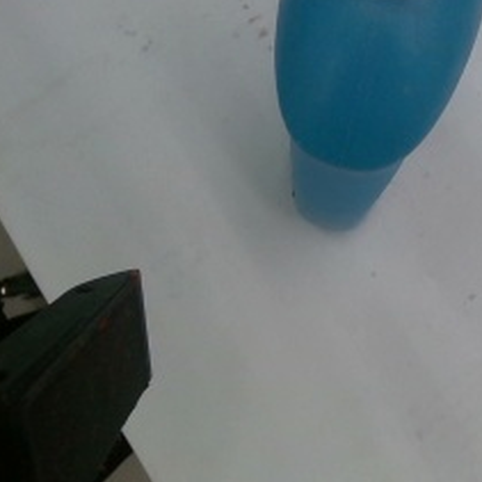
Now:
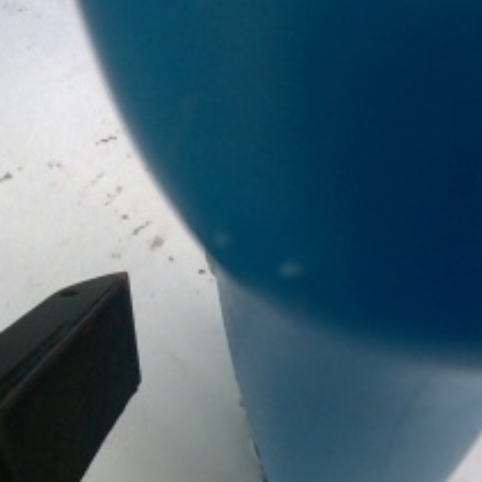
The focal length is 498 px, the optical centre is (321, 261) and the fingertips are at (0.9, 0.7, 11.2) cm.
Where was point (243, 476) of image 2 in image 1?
[281, 188]
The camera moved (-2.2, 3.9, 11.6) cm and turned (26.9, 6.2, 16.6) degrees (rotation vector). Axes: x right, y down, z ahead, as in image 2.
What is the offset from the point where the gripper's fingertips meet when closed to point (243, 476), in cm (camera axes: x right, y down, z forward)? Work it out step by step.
In image 1: (281, 188)
Lens distortion: small, but the shift is too small to rely on once the turn is undone
Depth: about 15.0 cm
Right of the camera = (x - centre x) * depth / focal length = (243 - 321) * 15.0 / 498 = -2.3 cm
Down from the camera = (y - centre y) * depth / focal length = (476 - 261) * 15.0 / 498 = 6.5 cm
Offset = (right, down, depth) - fingertips = (-2.3, 6.5, 15.0) - (0.9, 0.7, 11.2) = (-3.2, 5.8, 3.8) cm
Between the fingers? no
